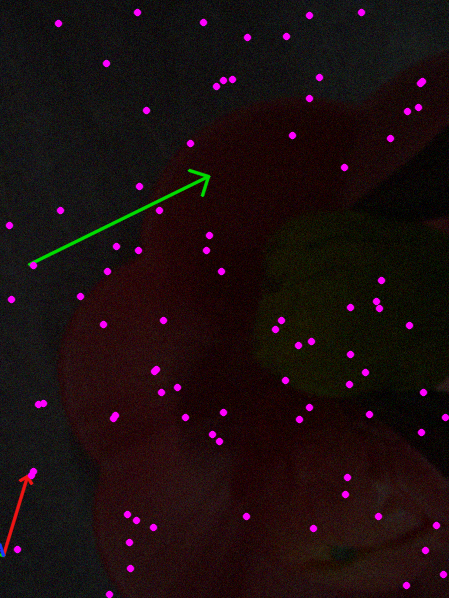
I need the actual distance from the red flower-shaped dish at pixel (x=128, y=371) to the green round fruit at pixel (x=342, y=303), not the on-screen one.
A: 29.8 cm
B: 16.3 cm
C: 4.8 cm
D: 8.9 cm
D

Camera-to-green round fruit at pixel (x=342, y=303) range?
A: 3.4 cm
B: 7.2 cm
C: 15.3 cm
B

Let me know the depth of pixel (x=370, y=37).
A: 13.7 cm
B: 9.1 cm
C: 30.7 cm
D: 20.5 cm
A

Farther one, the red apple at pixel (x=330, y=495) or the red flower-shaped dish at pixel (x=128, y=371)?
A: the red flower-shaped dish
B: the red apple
A

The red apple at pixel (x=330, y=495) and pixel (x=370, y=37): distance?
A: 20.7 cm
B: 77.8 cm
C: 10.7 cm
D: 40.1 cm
A

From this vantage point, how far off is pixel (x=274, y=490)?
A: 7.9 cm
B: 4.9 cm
A

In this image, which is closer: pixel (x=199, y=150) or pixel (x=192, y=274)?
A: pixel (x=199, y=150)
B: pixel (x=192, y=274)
A

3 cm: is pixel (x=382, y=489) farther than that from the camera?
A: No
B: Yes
B

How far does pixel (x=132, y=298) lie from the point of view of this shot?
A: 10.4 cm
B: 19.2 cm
A

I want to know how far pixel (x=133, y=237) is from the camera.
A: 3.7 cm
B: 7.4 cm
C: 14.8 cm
C

